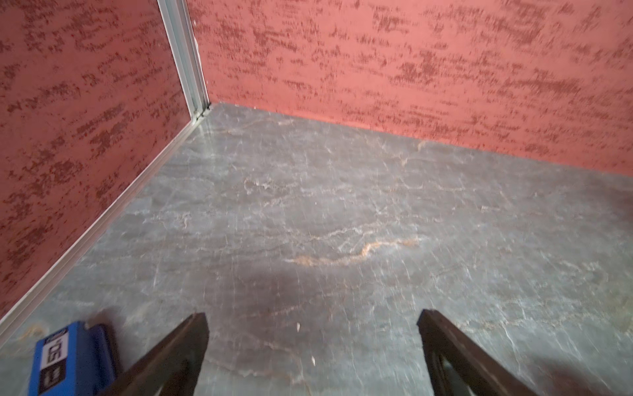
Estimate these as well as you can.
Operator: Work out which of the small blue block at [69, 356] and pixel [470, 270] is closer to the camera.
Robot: small blue block at [69, 356]
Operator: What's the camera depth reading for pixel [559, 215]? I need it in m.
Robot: 0.357
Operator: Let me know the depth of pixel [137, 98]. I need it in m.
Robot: 0.350
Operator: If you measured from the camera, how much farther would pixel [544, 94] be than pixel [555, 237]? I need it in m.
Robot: 0.074
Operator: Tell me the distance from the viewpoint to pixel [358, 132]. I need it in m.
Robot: 0.451
